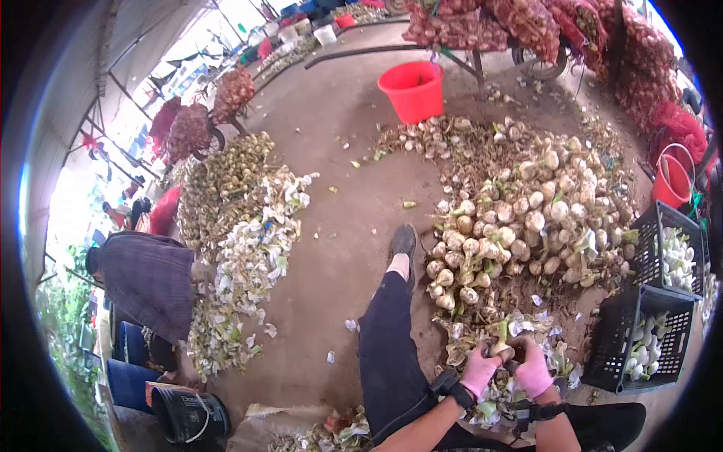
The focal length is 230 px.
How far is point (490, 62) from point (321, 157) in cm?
135.7

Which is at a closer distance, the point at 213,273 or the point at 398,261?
the point at 398,261

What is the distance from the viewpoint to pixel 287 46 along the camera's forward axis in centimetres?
279.1

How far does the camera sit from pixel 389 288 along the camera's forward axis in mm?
574

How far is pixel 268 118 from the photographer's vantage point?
1.765 m

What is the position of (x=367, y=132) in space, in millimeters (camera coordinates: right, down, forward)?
(-40, -485, 1179)

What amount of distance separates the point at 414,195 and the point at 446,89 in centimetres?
78.1

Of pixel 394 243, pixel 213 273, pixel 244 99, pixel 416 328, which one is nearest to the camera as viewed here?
pixel 416 328

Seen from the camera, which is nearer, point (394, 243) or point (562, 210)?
point (562, 210)

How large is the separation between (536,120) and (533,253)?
713 mm

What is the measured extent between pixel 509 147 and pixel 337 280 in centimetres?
89.2

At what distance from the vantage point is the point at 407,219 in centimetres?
85.9

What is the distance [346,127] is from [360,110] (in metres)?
0.180

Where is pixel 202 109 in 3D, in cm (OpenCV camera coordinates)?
(-158.4, -103.8, 149.1)

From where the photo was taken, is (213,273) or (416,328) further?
(213,273)

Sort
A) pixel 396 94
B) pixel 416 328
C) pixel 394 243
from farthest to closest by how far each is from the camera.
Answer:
pixel 396 94, pixel 394 243, pixel 416 328

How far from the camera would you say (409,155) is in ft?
3.297

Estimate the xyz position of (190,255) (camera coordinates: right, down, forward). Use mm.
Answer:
(-963, 174, 918)

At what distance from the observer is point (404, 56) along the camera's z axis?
57.76 inches

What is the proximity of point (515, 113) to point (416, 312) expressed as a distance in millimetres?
1041

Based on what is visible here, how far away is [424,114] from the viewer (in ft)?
3.296

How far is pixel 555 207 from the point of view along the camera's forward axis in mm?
511

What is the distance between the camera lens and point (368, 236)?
2.920ft
